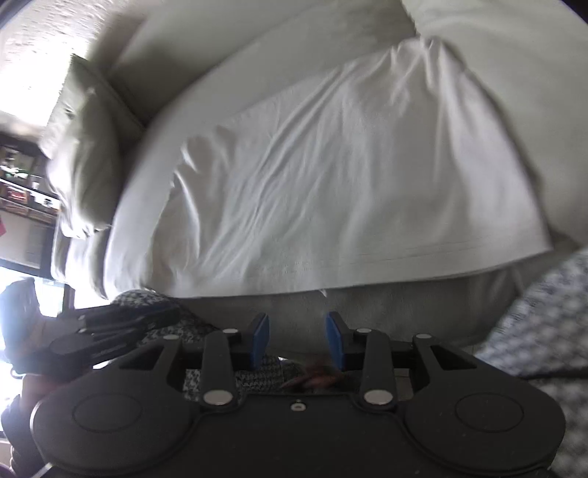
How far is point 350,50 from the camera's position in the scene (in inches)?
11.35

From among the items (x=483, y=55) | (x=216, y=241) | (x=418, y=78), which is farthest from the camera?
(x=216, y=241)

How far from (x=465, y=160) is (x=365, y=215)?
93 millimetres

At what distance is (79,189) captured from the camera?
0.663 m

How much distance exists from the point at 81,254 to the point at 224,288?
1056 mm

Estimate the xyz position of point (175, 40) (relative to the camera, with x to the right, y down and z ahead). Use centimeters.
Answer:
(-33.3, -56.9, 49.8)

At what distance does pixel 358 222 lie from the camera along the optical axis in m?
0.206

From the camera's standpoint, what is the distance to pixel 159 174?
502 millimetres

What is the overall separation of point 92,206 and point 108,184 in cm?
9.7

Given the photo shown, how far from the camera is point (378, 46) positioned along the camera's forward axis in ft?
0.876

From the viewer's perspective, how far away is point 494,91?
144 mm

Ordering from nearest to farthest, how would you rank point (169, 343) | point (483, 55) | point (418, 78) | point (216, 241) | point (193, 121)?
point (169, 343)
point (483, 55)
point (418, 78)
point (216, 241)
point (193, 121)

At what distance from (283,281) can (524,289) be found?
0.190 metres

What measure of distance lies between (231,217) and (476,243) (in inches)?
9.55

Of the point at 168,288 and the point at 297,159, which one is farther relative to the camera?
the point at 168,288

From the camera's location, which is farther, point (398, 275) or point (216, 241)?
point (216, 241)

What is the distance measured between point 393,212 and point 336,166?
0.074 metres

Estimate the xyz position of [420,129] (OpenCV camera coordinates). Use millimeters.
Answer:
(103, -109, 202)

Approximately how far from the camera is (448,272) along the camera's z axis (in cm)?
16.6

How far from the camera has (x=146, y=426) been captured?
0.138 feet

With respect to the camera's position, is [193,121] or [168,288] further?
[193,121]

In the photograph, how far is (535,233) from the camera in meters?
0.128

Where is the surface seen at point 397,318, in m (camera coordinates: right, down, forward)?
(0.069, 0.045, 0.184)
